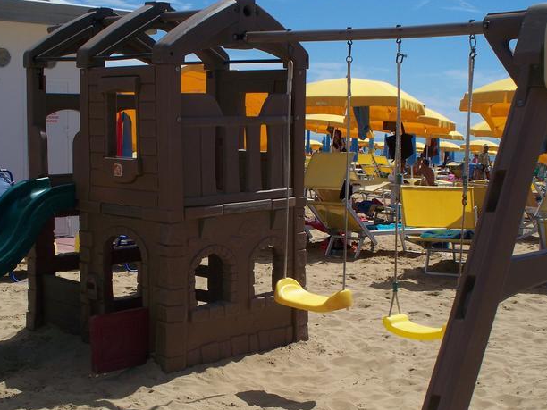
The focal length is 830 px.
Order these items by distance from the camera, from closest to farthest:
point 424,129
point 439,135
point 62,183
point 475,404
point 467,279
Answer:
point 467,279 → point 475,404 → point 62,183 → point 424,129 → point 439,135

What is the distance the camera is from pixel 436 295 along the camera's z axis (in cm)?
847

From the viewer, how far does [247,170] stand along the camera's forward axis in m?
6.07

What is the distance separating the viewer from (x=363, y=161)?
25.8 meters

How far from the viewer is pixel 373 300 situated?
8087 millimetres

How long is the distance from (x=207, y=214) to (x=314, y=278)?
3.73 m

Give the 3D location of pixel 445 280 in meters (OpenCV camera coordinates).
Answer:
(1.93, 0.85, 9.32)

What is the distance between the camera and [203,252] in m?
5.68

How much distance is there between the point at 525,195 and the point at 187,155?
2366 millimetres

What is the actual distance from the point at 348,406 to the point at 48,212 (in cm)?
255

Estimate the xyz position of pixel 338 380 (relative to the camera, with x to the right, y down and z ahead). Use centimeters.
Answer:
(45, 121, 570)

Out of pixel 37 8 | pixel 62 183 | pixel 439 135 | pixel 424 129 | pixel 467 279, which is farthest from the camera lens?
pixel 439 135

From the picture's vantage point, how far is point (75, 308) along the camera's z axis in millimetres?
6364

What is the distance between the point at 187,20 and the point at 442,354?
2.92 metres

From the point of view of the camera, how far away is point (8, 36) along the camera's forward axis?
35.3 ft

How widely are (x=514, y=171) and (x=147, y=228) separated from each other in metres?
2.54

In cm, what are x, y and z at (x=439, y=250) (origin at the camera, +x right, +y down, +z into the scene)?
(196, 54, 986)

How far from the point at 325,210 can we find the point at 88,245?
5.40m

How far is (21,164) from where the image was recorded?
11090 millimetres

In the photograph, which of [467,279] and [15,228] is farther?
[15,228]

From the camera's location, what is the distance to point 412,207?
32.8 feet

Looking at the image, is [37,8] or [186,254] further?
[37,8]

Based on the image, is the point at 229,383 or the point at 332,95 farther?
the point at 332,95
